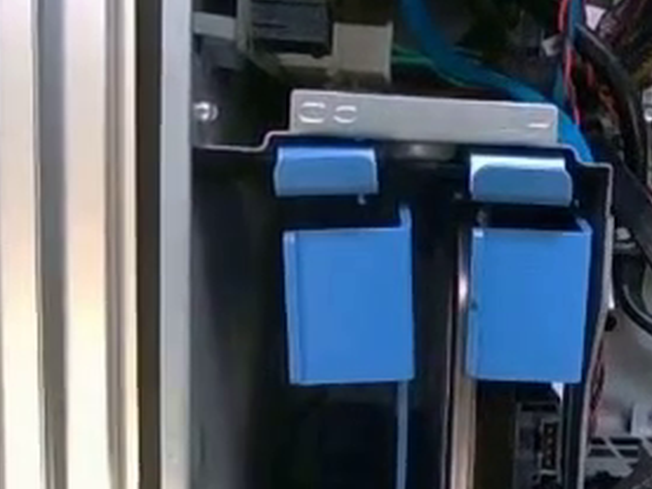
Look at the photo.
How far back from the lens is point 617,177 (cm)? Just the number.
19.3
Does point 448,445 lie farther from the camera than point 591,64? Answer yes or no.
no
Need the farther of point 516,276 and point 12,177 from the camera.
point 12,177
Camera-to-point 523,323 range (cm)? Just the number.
15.5
